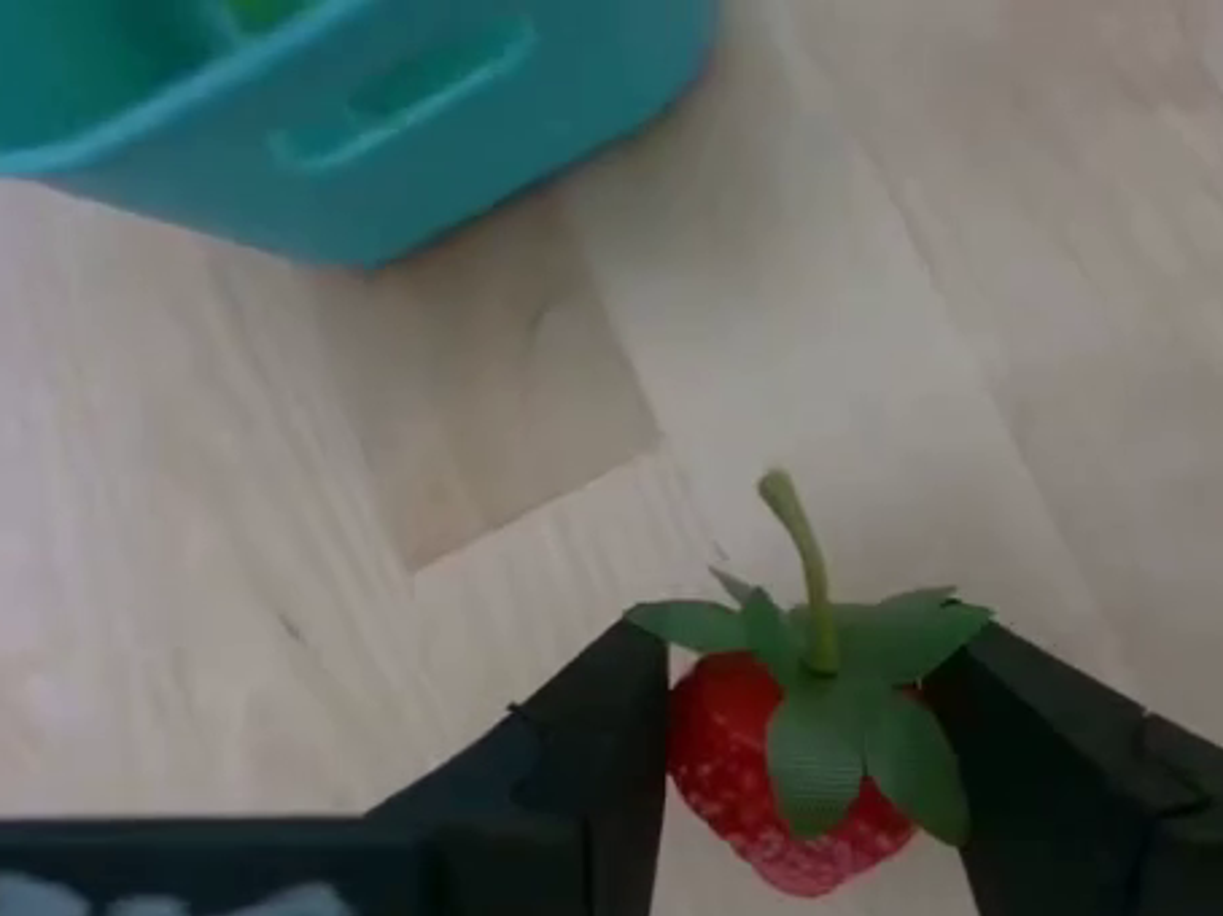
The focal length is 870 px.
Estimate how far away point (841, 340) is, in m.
0.13
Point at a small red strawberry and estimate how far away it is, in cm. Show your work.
Location: (812, 766)
Opposite edges: (738, 609), (963, 833)
Span in pixels = sqrt((963 - 738)**2 + (833 - 609)**2) = 317 px
True span ~ 3.4 cm
Distance = focal length * true span / span in pixels = 870 * 3.4 / 317 = 9.3 cm
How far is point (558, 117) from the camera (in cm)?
12.0
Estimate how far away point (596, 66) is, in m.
0.11
